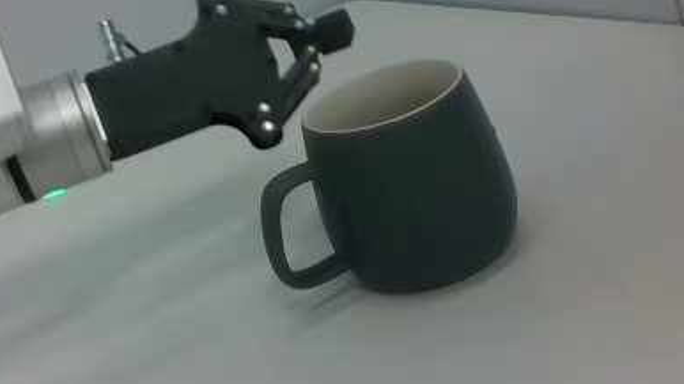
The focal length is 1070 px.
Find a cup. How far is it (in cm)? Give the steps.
Position in the image: (408, 174)
Edges: (263, 220), (502, 152)
Apparent size = √((502 − 263)² + (220 − 152)²) = 248 px
Real size ≈ 11.5 cm
Depth = focal length × real size / apparent size = 1070 × 11.5 / 248 = 49.6 cm
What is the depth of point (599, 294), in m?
0.442
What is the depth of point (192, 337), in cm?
52.8
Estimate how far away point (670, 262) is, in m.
0.446
